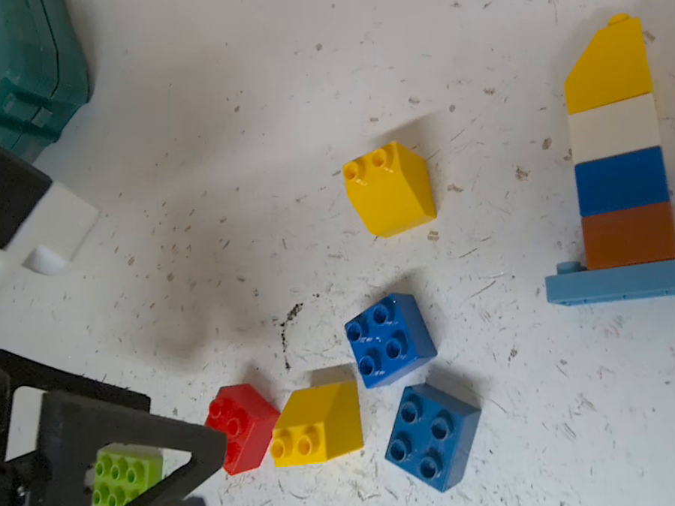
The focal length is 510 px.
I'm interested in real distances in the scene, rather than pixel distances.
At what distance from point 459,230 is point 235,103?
187 millimetres

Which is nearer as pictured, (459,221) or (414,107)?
(459,221)

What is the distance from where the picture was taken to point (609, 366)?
19.2cm

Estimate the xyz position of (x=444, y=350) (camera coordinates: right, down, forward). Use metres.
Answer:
(0.053, 0.044, 0.239)

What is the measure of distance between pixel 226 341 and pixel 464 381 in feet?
0.518

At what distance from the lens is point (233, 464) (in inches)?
11.29

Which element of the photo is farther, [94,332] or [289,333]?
[94,332]

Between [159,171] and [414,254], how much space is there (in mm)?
218

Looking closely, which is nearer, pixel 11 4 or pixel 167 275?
pixel 167 275

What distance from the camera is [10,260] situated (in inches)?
8.82

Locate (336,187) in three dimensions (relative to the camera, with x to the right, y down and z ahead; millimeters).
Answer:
(3, -35, 293)

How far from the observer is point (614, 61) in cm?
17.6

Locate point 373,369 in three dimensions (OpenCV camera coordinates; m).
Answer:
(0.019, 0.050, 0.234)

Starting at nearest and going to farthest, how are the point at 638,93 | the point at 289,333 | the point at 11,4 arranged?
1. the point at 638,93
2. the point at 289,333
3. the point at 11,4

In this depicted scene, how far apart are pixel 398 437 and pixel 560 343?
8.2 cm

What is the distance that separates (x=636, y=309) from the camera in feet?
0.618

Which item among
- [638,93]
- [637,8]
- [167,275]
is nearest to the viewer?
[638,93]

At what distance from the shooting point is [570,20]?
8.72 inches

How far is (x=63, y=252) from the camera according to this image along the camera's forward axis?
0.766 ft

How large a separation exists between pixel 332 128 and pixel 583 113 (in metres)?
0.155

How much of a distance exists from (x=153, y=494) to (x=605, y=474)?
0.636ft

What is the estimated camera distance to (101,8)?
47.3 centimetres

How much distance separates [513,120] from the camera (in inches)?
9.16
